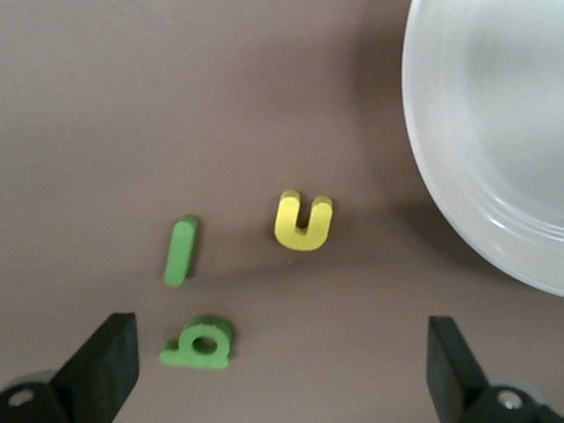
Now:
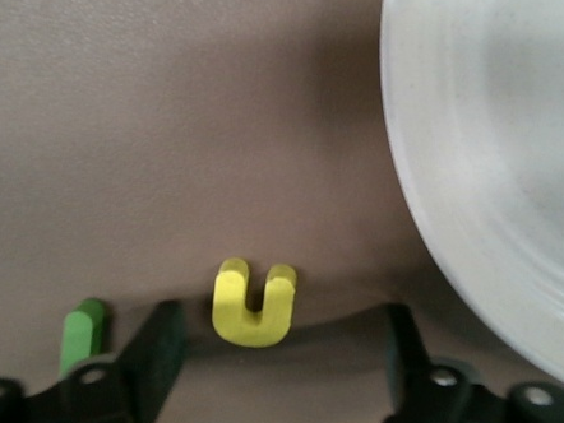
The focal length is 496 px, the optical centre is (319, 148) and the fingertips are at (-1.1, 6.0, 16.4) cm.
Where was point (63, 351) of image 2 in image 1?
[171, 249]
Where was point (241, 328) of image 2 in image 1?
[294, 237]
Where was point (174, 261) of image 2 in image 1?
[248, 191]
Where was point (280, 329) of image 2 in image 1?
[320, 238]
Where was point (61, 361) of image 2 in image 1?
[169, 257]
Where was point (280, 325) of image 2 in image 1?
[320, 236]
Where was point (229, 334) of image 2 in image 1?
[285, 241]
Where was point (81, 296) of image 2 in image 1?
[183, 212]
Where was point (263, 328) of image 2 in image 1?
[309, 237]
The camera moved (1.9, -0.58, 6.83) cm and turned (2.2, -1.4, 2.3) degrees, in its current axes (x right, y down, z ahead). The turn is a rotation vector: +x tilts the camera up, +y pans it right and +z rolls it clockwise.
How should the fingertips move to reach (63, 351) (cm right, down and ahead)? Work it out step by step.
Same point in image 1: (171, 249)
Lens distortion: small
Without the rotation = (171, 249) rotated by (-2.2, 1.4, -2.3) degrees = (187, 274)
Parallax in x = 187 - 63 = 124 px
Pixels from centre = 187 - 319 = -132 px
Depth = (focal length × move right - pixels from centre × move ahead) / parallax = (496 × 1.9 - (-132) × 6.83) / 124 = (942.4 - (-901.56)) / 124 = 1843.96 / 124 = 14.9 cm
Right of the camera ≈ -7.9 cm
Down from the camera ≈ 6.1 cm
Offset = (right, down, depth) - fingertips = (-7.9, 6.1, 14.9) - (-1.1, 6.0, 16.4) = (-6.8, 0.1, -1.5) cm
Between the fingers? no
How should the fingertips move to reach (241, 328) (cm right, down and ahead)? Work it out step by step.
Same point in image 1: (294, 237)
Lens distortion: small
Without the rotation = (294, 237) rotated by (-2.2, 1.4, -2.3) degrees = (310, 257)
Parallax in y = 257 - 328 = -71 px
Pixels from centre = 257 - 148 = 109 px
Depth = (focal length × move down - pixels from centre × move ahead) / parallax = (496 × (-0.58) - 109 × 6.83) / (-71) = (-287.68 - 744.47) / (-71) = -1032.15 / (-71) = 14.5 cm
Right of the camera = (x - centre x) × depth / focal length = (241 - 319) × 14.5 / 496 = -2.3 cm
Down from the camera = (y - centre y) × depth / focal length = (328 - 148) × 14.5 / 496 = 5.3 cm
Offset = (right, down, depth) - fingertips = (-2.3, 5.3, 14.5) - (-1.1, 6.0, 16.4) = (-1.2, -0.7, -1.9) cm
Between the fingers? yes
